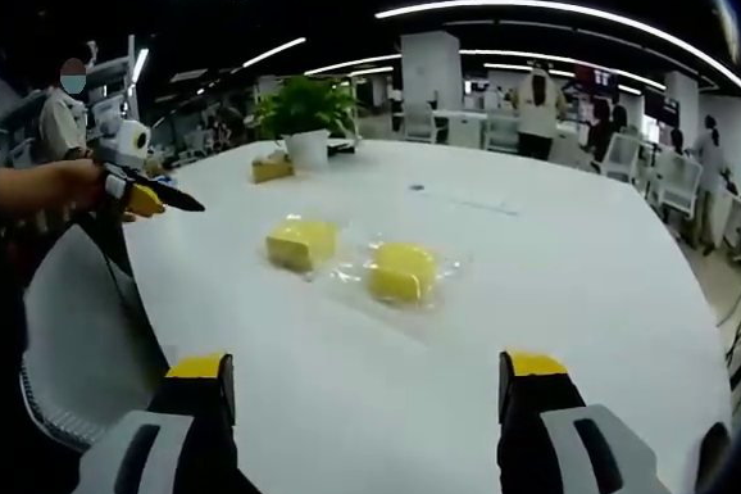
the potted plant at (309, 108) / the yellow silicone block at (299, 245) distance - 59.3 cm
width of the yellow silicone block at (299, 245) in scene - 10.3 cm
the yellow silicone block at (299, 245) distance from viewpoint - 36.0 cm
